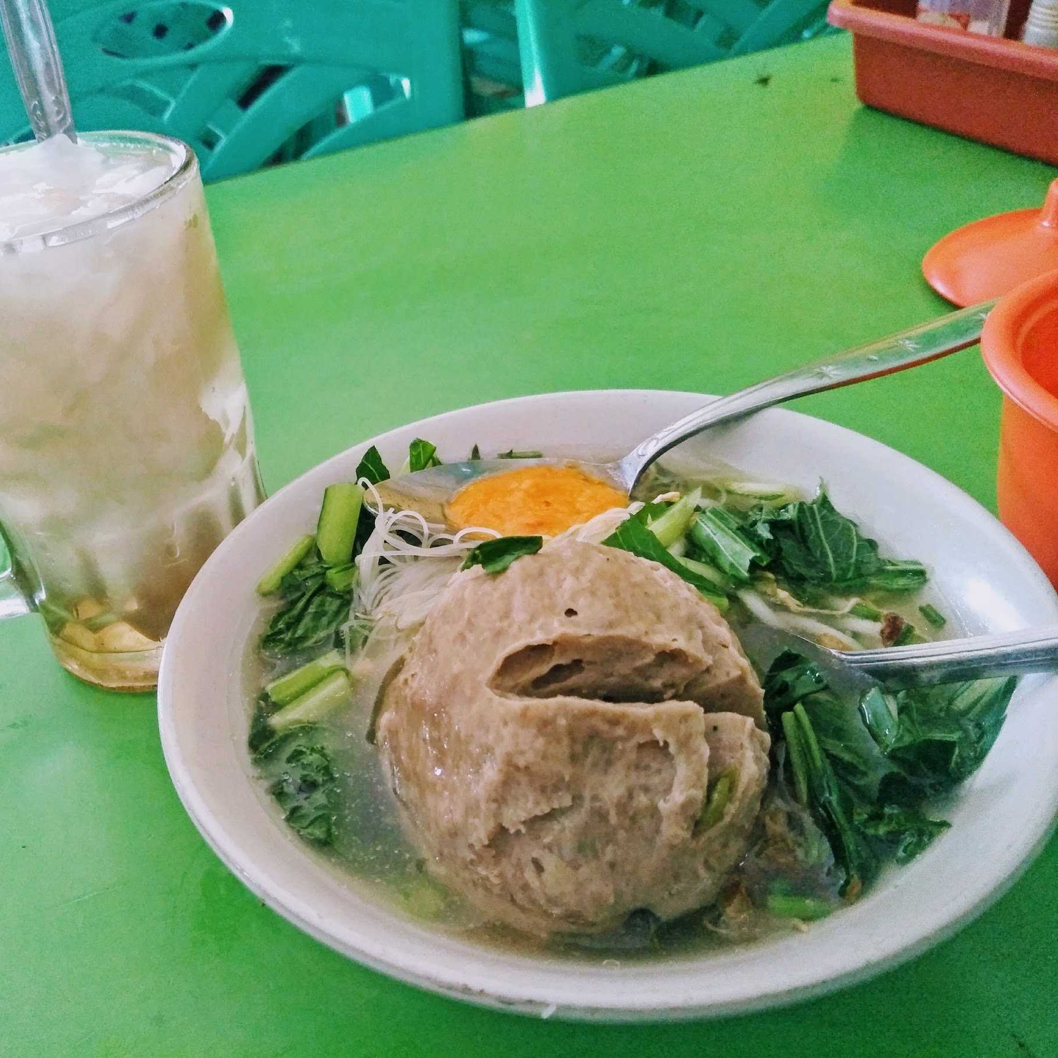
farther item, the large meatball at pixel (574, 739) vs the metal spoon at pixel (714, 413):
metal spoon
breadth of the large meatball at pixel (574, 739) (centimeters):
8
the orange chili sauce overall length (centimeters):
5
